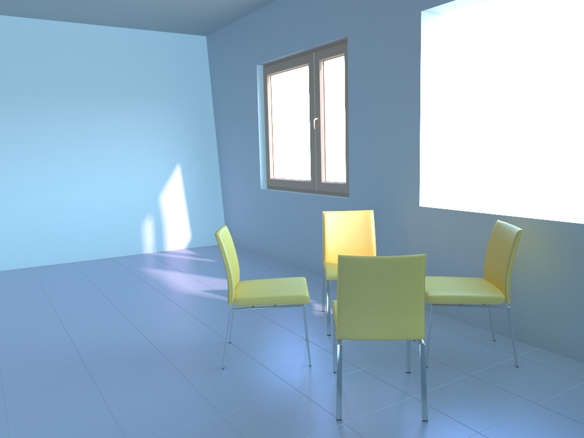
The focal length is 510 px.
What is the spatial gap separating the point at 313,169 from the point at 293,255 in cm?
88

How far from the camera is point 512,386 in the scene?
7.71 feet

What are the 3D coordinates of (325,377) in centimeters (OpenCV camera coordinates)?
(16, 78, 249)

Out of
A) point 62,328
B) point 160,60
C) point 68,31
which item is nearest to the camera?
point 62,328

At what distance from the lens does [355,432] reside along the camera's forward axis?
2.01 m

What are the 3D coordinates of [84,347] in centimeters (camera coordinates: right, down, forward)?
(-121, 75, 296)

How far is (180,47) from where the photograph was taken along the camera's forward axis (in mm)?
5935

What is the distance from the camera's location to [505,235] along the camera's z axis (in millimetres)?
2645

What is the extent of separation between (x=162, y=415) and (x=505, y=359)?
174 cm

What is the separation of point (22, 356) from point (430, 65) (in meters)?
3.07

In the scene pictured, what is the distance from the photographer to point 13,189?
500cm

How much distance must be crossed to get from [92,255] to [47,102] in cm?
163

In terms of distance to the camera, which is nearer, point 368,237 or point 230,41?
point 368,237

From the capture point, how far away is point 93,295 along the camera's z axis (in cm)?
406

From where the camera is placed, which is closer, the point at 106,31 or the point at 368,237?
the point at 368,237

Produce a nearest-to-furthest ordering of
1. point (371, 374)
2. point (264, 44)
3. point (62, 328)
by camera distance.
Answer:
point (371, 374)
point (62, 328)
point (264, 44)

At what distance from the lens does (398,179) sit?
11.7ft

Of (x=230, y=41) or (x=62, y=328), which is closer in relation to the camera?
(x=62, y=328)

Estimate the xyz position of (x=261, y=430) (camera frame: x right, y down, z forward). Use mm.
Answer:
(-123, 850, 2035)

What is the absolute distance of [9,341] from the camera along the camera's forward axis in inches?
122

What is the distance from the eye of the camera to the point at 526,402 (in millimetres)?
2202

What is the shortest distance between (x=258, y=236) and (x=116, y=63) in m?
2.46

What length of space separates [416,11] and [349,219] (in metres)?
1.42
